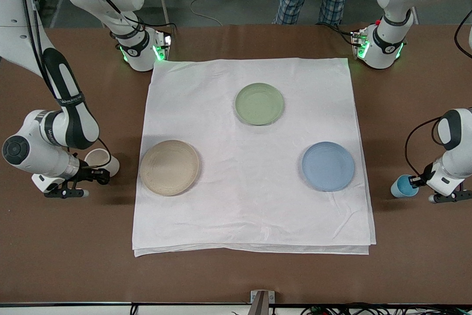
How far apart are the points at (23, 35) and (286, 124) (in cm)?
85.4
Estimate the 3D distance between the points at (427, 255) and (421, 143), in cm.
43.5
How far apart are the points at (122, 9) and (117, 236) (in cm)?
81.2
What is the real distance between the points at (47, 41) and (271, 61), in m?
0.844
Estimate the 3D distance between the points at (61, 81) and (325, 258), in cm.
95.6
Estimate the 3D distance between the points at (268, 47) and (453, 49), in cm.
86.1
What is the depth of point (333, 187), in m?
1.079
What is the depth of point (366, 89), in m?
1.240
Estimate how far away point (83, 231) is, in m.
1.054
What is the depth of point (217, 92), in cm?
123.3
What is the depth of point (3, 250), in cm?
102.9
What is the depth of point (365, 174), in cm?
110.9
